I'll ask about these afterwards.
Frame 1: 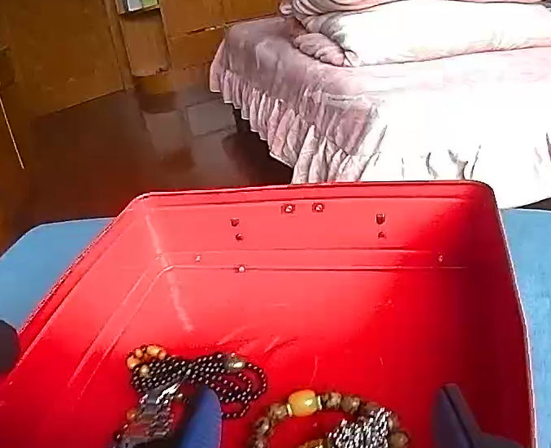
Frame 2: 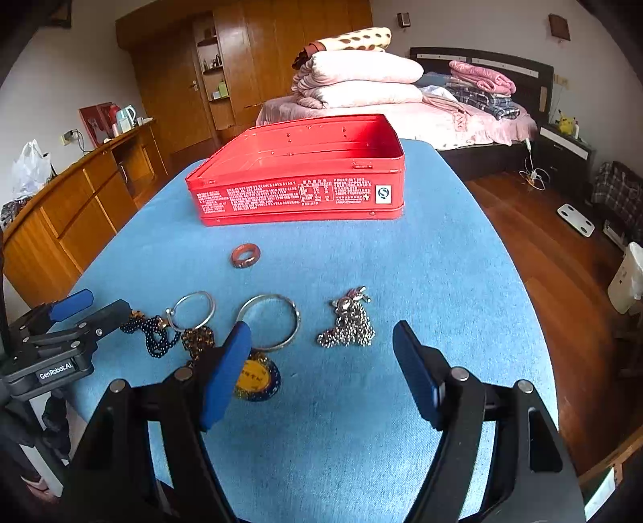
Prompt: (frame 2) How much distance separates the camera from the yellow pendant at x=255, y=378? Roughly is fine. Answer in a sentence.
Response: In camera coordinates, the yellow pendant at x=255, y=378 has a depth of 14 cm.

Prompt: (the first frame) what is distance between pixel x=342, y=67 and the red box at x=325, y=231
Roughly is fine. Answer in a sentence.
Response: The red box at x=325, y=231 lies at a distance from pixel x=342, y=67 of about 81 cm.

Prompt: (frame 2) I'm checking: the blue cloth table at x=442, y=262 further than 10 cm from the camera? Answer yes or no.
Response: yes

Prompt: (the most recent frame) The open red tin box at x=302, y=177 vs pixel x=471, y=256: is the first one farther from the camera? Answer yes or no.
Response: yes

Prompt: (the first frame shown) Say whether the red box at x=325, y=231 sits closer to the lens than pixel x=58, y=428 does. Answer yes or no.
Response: no

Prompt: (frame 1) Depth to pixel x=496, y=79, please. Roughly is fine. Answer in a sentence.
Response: The z-distance from the camera to pixel x=496, y=79 is 94 cm.

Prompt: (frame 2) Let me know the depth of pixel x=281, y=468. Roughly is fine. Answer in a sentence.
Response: Seen from the camera, pixel x=281, y=468 lies at a depth of 10 cm.

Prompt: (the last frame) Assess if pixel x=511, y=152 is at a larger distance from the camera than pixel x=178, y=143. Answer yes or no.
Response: no

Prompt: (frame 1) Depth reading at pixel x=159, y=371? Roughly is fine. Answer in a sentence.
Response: The range from the camera to pixel x=159, y=371 is 26 cm.

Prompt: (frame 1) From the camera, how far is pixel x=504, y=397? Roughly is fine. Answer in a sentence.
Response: In camera coordinates, pixel x=504, y=397 has a depth of 20 cm.

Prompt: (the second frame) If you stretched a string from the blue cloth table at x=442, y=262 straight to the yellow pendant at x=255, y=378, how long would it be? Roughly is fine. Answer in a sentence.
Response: The Euclidean distance from the blue cloth table at x=442, y=262 to the yellow pendant at x=255, y=378 measures 17 cm.

